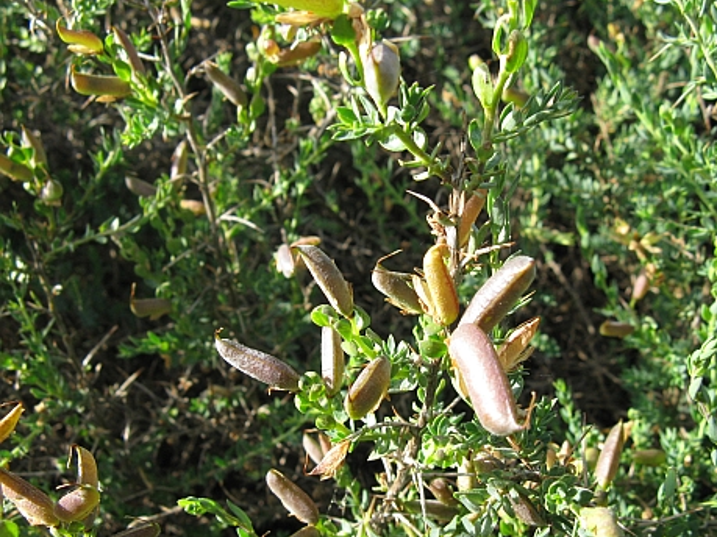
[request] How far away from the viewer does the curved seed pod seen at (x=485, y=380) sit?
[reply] I'd estimate 214 millimeters.
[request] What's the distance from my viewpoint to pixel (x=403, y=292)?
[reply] That's 241 millimeters.
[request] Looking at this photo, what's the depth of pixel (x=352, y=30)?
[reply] I'd estimate 229 millimeters.
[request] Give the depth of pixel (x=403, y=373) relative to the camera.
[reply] Around 246 millimeters.
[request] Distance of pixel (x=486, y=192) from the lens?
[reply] Around 242 millimeters.
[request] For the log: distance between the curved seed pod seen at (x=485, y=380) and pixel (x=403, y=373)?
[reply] 35 millimeters or so.
